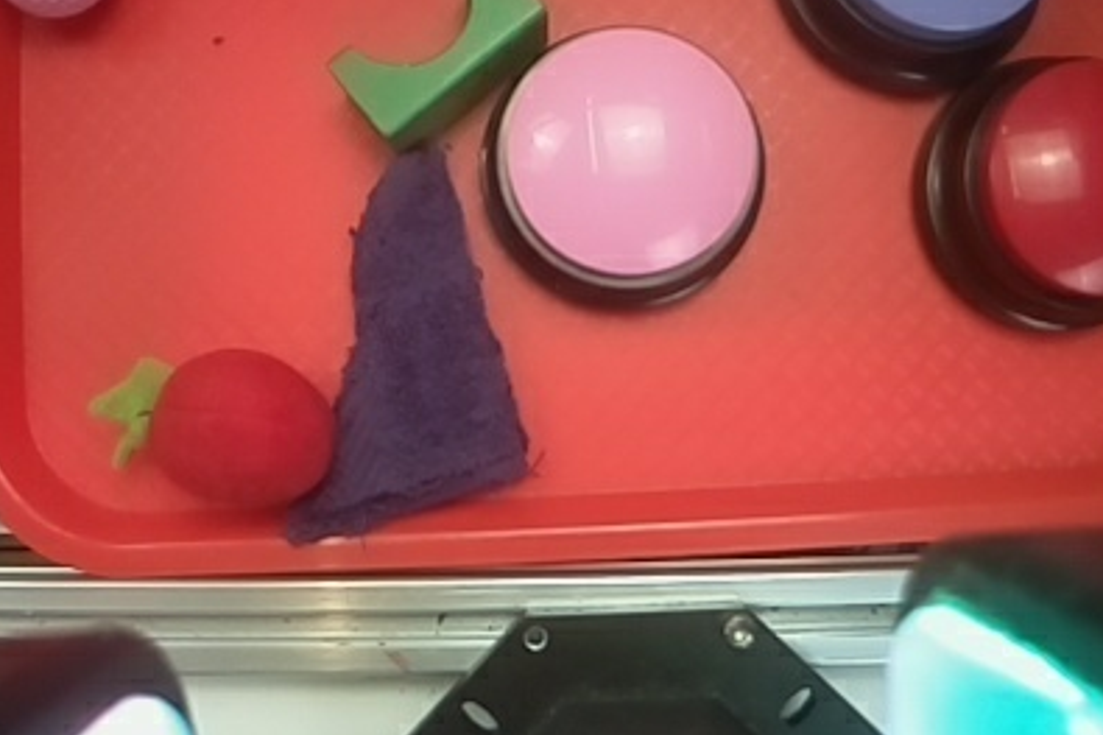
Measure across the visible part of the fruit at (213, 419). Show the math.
Real size: about 4.1 cm
Edges: (213, 353), (213, 504)
Apparent size = 504 - 353 = 151 px
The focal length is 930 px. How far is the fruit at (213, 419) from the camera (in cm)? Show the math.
Depth = focal length * real size / apparent size = 930 * 4.1 / 151 = 25.3 cm
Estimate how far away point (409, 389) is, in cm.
26.9
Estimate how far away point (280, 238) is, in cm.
28.3
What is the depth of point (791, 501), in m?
0.27
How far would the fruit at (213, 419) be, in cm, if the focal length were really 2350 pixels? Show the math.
Depth = focal length * real size / apparent size = 2350 * 4.1 / 151 = 63.8 cm
